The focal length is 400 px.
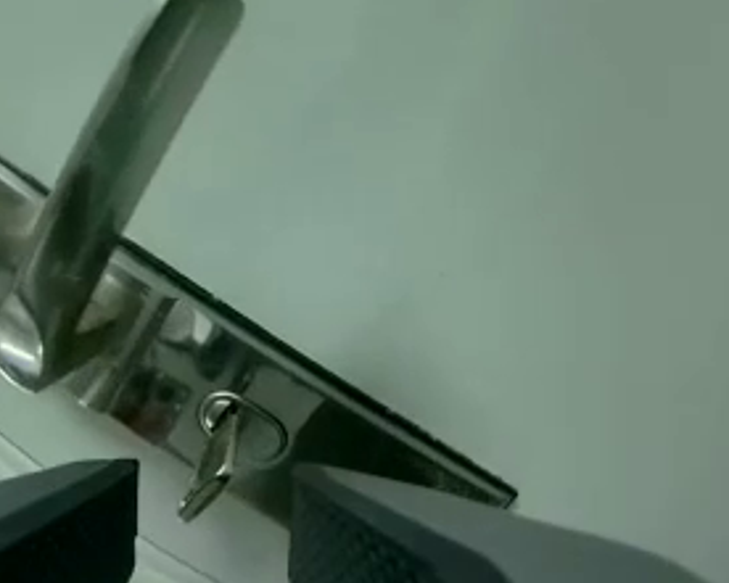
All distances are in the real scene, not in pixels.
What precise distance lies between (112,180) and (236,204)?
0.213ft

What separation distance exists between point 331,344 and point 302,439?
39 millimetres

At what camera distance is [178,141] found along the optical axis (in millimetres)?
129

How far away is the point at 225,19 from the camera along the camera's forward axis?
80 mm

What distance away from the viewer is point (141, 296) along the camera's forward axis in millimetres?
127

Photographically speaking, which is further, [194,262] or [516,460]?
[516,460]

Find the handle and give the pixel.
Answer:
(128, 143)

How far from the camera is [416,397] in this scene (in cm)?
16.5

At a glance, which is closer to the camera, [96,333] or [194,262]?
[96,333]

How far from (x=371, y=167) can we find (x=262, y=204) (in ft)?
0.137

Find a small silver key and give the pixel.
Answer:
(228,449)

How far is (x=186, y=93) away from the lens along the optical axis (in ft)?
0.272

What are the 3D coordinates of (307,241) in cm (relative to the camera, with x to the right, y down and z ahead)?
(-2.0, -1.8, 14.6)

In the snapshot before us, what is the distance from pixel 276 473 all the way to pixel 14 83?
203 millimetres

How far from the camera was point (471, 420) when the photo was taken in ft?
0.565

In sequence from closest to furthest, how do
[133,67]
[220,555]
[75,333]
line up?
[133,67], [75,333], [220,555]

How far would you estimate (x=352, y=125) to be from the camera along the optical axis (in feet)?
0.465

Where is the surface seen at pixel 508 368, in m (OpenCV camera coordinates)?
(0.059, 0.031, 0.171)

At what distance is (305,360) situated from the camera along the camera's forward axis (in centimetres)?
15.4
